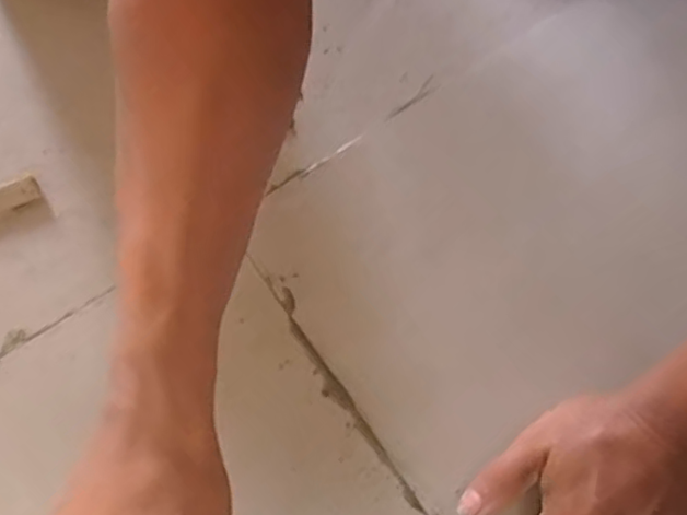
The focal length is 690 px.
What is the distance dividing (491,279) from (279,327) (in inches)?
5.48

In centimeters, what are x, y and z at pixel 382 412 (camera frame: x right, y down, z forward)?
(2.2, 9.3, 41.9)

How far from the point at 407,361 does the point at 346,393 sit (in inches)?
1.72

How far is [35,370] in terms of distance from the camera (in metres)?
0.408

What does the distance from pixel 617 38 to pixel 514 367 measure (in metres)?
0.255

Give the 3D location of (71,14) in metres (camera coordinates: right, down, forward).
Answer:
(-0.211, -0.188, 0.510)

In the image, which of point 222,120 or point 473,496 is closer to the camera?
point 222,120

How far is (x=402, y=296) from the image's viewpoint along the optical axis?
447mm

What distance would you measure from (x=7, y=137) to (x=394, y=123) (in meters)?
0.271

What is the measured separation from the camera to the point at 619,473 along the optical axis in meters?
0.377

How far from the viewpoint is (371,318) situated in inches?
17.31

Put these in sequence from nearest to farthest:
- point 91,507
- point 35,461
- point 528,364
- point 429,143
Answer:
point 91,507 < point 35,461 < point 528,364 < point 429,143

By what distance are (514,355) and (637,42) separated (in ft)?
0.819

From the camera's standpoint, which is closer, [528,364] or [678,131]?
[528,364]

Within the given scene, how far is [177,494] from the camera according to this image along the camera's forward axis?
24.9 cm

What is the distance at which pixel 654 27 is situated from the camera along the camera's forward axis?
20.39 inches

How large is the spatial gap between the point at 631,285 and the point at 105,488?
339 mm

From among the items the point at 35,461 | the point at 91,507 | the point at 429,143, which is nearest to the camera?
the point at 91,507

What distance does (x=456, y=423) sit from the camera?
0.421 metres

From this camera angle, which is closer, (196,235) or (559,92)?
(196,235)

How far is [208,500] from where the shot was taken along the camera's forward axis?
0.257 m

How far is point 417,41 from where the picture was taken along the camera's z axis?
0.500 meters

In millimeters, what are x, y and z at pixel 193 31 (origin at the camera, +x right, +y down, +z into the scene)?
(-55, -82, 244)
